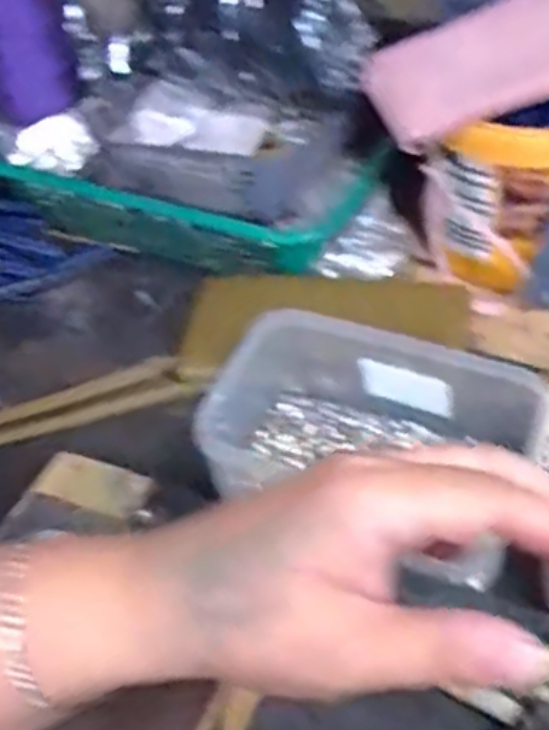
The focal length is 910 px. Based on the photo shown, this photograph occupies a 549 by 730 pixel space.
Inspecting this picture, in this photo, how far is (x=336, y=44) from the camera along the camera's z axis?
65.7 centimetres

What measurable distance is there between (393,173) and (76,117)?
0.304 metres

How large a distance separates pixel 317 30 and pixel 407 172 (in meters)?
0.141

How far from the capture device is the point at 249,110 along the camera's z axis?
74.9 cm

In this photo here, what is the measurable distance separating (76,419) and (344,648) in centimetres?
46.2

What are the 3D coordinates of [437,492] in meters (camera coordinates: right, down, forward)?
(0.042, 0.033, 0.235)

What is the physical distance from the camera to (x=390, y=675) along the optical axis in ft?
0.749

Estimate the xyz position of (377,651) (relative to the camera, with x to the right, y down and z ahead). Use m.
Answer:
(0.026, 0.072, 0.228)

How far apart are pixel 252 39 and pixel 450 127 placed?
0.180m

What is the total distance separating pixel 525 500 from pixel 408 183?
528 mm

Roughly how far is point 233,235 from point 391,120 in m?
0.161

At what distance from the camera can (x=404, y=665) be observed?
0.228 meters

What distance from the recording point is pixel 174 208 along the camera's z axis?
2.419 ft

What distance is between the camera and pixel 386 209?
721 mm

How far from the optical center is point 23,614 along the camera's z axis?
253 millimetres

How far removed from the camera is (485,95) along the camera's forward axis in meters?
0.625

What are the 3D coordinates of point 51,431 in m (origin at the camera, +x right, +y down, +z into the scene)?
(-0.160, 0.048, 0.657)

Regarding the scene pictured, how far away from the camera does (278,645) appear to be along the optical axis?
0.749ft
